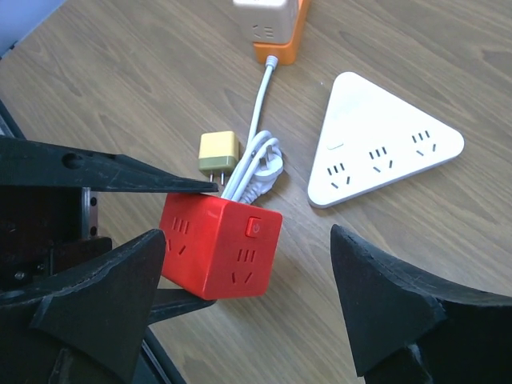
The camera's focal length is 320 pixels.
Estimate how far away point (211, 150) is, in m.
0.357
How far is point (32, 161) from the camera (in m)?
0.148
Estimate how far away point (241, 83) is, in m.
0.401
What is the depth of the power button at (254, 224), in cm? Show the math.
Actual size ≈ 1.3 cm
Endpoints: (252, 237), (256, 217)
Apparent size = sqrt((256 - 252)^2 + (237 - 217)^2) = 20 px
Depth = focal length * actual size / apparent size = 320 * 1.3 / 20 = 20.8 cm
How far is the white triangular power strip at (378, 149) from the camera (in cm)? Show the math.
Actual size ≈ 10.4 cm
Endpoints: (351, 198), (405, 102)
Apparent size = sqrt((405 - 351)^2 + (198 - 102)^2) = 110 px
Depth = focal length * actual size / apparent size = 320 * 10.4 / 110 = 30.3 cm
